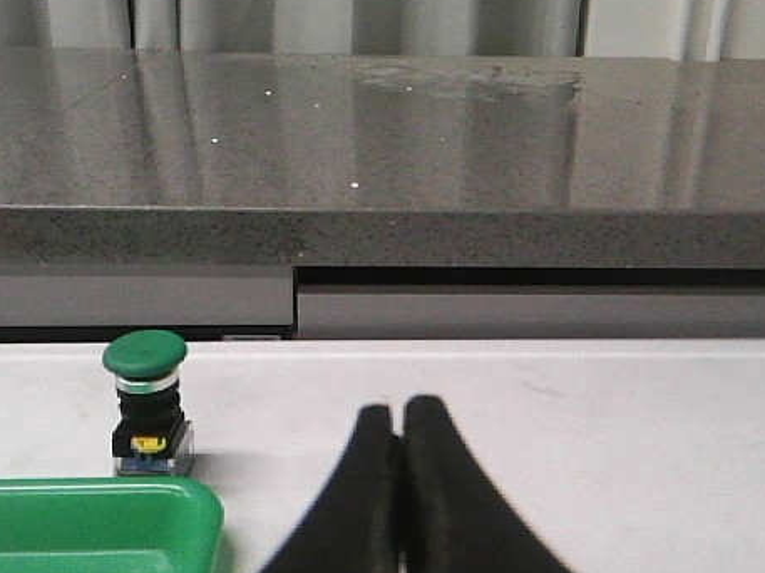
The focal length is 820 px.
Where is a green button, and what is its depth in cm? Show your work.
Pixel: (146, 402)
Edges: (143, 330), (151, 472)
Size in the image = sqrt((151 - 143)**2 + (472 - 330)**2) = 142 px
True size ~ 6.8 cm
Depth = focal length * true size / size in the image = 820 * 6.8 / 142 = 39.3 cm
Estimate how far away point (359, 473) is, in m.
0.091
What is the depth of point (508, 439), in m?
0.466
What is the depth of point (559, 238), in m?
0.535
